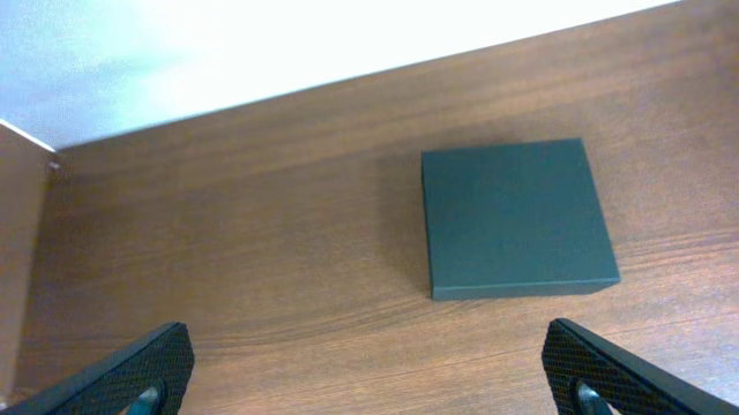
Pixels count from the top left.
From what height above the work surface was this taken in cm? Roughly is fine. 52 cm
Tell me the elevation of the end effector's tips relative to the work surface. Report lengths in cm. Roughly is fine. 42 cm
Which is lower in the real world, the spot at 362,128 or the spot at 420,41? The spot at 362,128
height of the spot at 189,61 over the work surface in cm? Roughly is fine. 11 cm
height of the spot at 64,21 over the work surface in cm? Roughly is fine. 21 cm
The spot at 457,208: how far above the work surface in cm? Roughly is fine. 9 cm
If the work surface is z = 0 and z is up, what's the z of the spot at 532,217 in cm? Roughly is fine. 8 cm
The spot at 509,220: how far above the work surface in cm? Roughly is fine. 9 cm
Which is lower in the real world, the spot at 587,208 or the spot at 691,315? The spot at 691,315
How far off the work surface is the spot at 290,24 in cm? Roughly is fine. 13 cm
